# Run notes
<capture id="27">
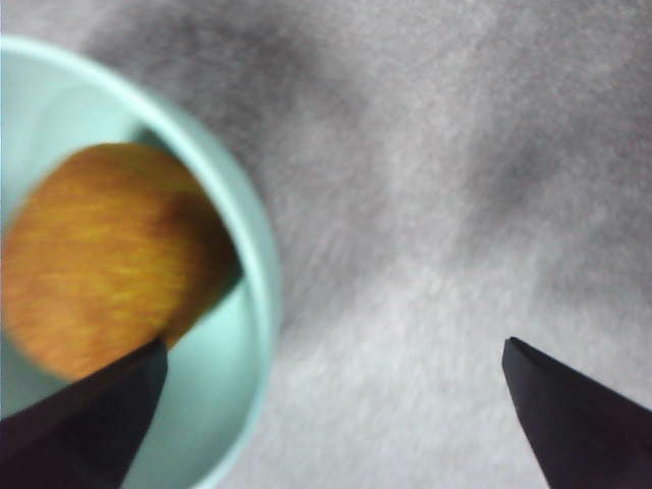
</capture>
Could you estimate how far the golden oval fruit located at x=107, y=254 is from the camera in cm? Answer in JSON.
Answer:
{"value_cm": 10.8}
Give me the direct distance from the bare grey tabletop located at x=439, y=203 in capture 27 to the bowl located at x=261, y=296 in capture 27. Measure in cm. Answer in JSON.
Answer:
{"value_cm": 6.8}
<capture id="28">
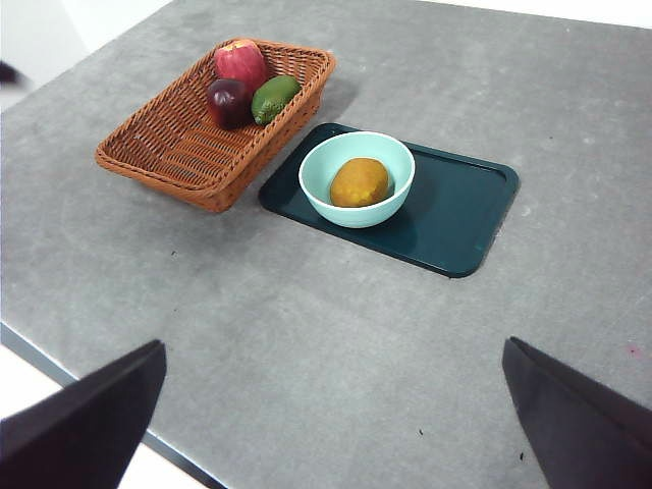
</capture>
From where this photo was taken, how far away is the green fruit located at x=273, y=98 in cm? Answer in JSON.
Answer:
{"value_cm": 57.8}
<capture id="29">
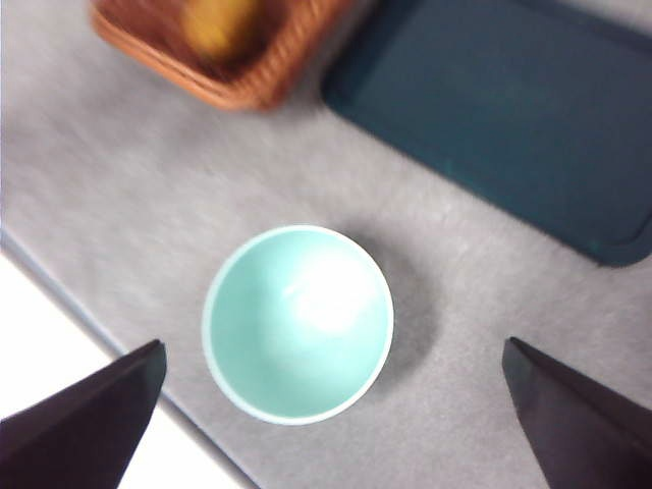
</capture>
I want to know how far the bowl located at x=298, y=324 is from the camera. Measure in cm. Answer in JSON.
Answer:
{"value_cm": 32.9}
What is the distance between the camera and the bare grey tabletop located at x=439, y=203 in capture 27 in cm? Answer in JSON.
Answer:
{"value_cm": 13.8}
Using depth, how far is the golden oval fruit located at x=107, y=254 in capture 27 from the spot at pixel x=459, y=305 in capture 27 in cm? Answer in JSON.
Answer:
{"value_cm": 10.1}
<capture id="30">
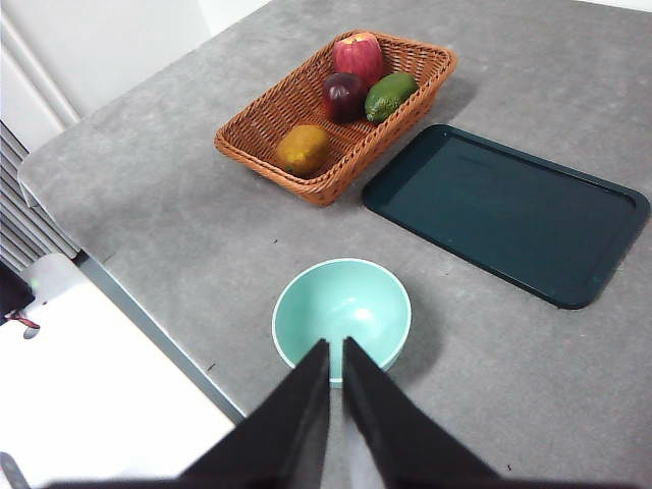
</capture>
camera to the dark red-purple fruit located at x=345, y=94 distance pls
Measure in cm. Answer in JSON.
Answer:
{"value_cm": 58.1}
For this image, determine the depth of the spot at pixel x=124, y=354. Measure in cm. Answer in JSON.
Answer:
{"value_cm": 46.9}
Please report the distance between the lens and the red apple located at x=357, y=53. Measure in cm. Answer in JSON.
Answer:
{"value_cm": 61.1}
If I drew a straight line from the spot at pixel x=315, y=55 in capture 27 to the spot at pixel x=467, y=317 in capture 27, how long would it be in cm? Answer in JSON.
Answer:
{"value_cm": 9.2}
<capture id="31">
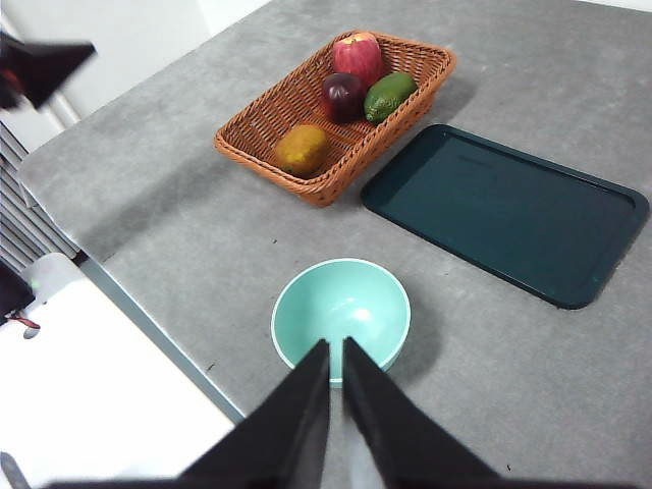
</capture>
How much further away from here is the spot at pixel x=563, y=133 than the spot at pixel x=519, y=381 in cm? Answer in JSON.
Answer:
{"value_cm": 16.8}
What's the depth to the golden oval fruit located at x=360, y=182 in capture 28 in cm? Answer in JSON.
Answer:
{"value_cm": 47.8}
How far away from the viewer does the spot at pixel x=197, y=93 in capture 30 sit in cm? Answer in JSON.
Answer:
{"value_cm": 76.0}
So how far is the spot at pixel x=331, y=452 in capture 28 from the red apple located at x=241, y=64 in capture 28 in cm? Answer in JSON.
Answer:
{"value_cm": 49.3}
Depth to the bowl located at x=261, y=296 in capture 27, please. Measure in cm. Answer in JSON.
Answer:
{"value_cm": 9.5}
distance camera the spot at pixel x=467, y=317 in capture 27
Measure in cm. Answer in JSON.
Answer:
{"value_cm": 14.5}
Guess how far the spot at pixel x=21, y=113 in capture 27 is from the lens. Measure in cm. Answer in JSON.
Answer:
{"value_cm": 11.7}
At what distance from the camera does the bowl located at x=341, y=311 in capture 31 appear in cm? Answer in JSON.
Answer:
{"value_cm": 44.0}
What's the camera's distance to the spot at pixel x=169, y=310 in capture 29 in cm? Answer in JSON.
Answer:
{"value_cm": 36.0}
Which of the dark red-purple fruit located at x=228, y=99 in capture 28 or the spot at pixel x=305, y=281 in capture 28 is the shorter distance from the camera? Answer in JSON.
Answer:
{"value": "spot at pixel x=305, y=281 in capture 28"}
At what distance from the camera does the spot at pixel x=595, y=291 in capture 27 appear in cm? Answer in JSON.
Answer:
{"value_cm": 13.6}
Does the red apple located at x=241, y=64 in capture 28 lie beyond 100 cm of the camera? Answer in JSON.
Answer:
{"value": false}
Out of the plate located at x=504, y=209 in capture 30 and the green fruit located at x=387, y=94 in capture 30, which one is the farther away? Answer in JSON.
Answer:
{"value": "green fruit"}
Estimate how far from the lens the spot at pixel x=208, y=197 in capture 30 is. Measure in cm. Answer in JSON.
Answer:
{"value_cm": 59.6}
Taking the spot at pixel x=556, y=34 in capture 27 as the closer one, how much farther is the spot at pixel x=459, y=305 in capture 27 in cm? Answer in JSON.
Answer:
{"value_cm": 2.3}
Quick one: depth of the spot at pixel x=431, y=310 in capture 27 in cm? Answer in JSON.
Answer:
{"value_cm": 14.7}
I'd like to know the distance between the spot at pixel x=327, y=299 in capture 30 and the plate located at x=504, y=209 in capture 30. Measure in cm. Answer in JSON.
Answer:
{"value_cm": 21.6}
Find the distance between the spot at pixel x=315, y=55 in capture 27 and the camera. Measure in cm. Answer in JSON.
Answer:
{"value_cm": 13.4}
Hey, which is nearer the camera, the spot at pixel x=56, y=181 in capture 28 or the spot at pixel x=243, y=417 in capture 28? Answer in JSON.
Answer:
{"value": "spot at pixel x=243, y=417 in capture 28"}
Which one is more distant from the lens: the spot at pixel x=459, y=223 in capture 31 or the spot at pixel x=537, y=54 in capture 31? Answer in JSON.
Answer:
{"value": "spot at pixel x=537, y=54 in capture 31"}
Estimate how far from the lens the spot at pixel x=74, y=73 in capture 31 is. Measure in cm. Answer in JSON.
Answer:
{"value_cm": 43.8}
